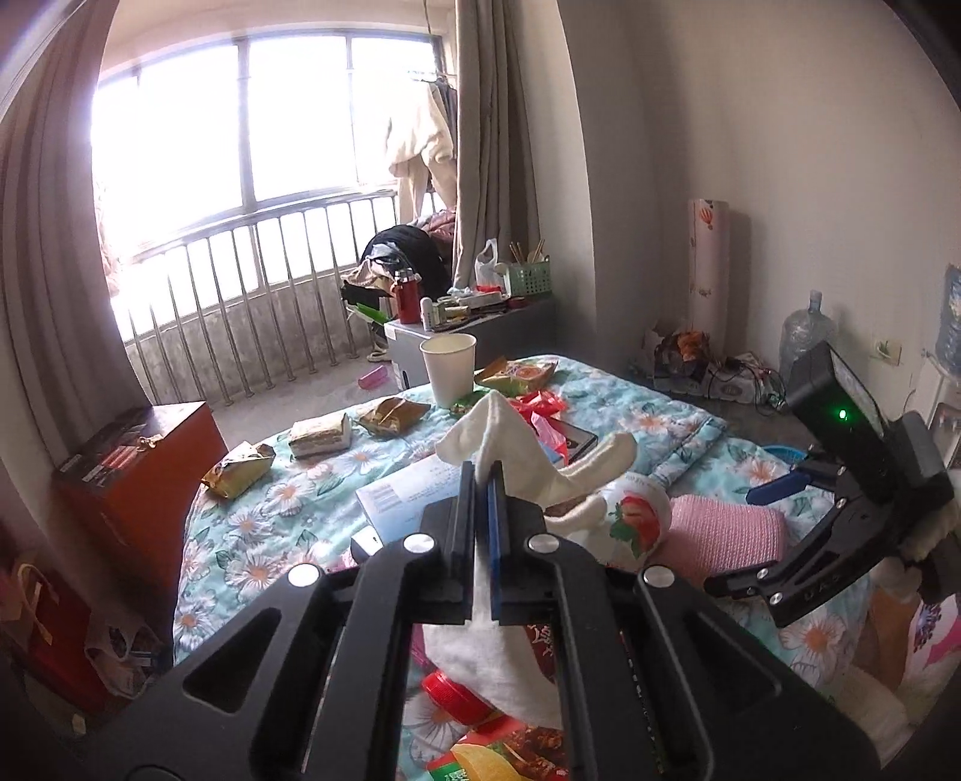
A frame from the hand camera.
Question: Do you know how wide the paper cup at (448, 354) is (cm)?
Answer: It's about 5.9 cm across.

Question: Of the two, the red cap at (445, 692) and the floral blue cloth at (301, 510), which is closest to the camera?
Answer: I'd say the red cap.

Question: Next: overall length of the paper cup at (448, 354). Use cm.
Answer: About 8.8 cm, I think.

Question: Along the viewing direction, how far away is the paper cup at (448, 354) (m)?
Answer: I'd say 0.435 m.

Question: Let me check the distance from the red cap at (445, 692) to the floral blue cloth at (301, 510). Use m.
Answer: Somewhere around 0.233 m.

